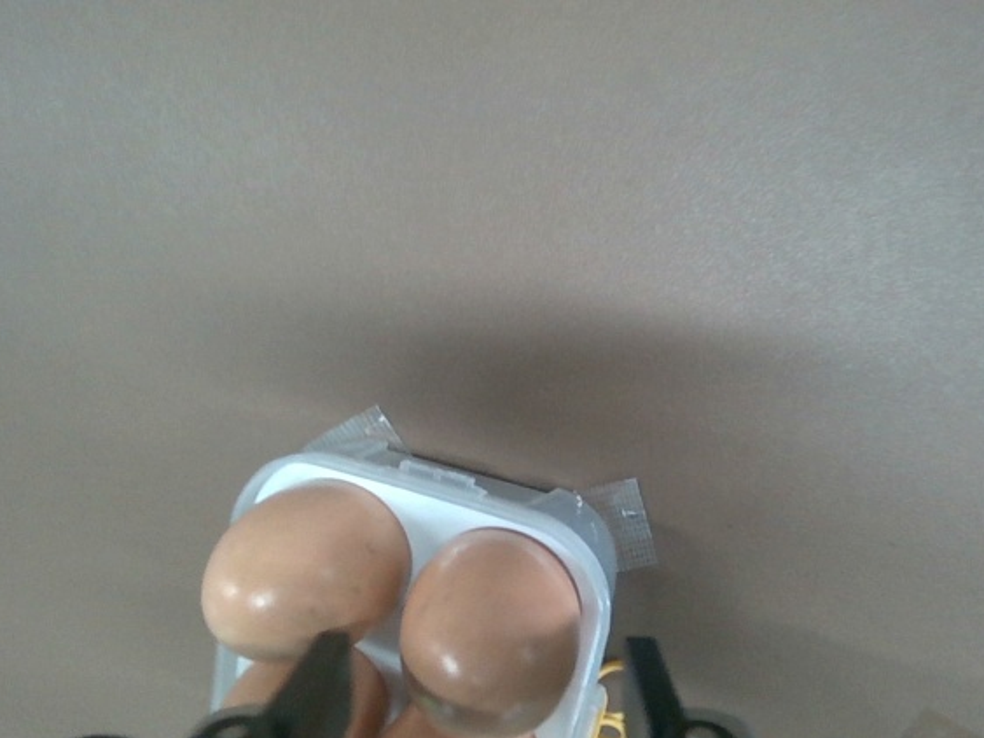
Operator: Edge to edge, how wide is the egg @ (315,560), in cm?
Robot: About 4.8 cm.
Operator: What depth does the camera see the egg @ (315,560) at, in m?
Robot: About 0.152 m.
